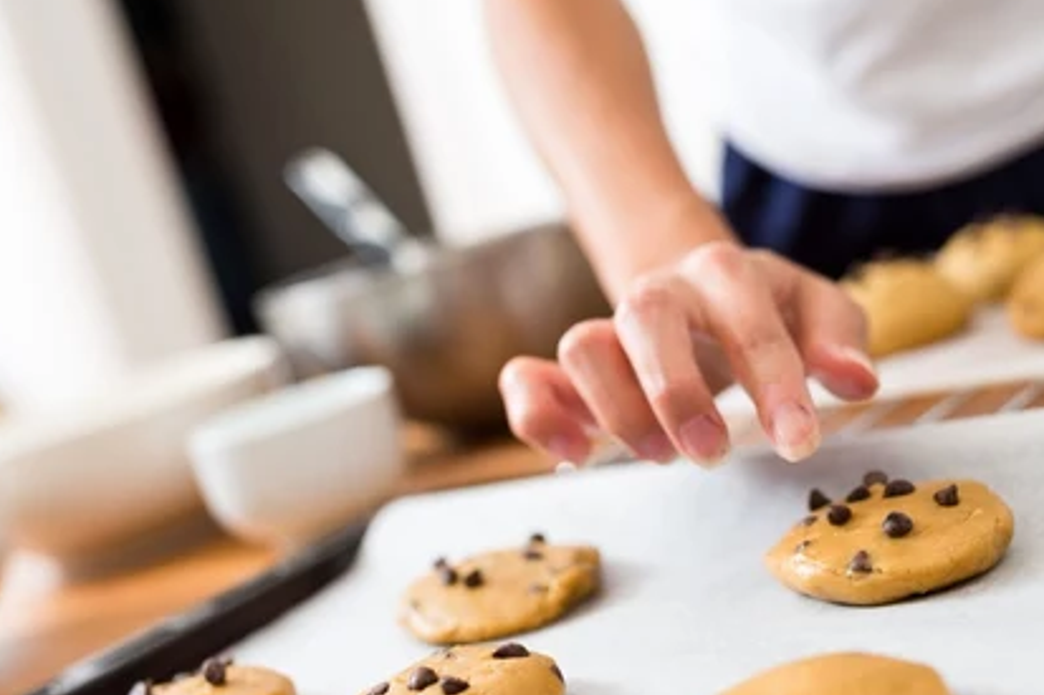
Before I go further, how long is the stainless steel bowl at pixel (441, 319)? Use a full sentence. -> The actual length of the stainless steel bowl at pixel (441, 319) is close to 16.9 cm.
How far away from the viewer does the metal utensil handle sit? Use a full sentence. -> The distance from the camera to the metal utensil handle is 122.9 cm.
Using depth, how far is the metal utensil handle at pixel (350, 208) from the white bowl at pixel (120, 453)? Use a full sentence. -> Between the metal utensil handle at pixel (350, 208) and the white bowl at pixel (120, 453), the distance is 19.4 cm.
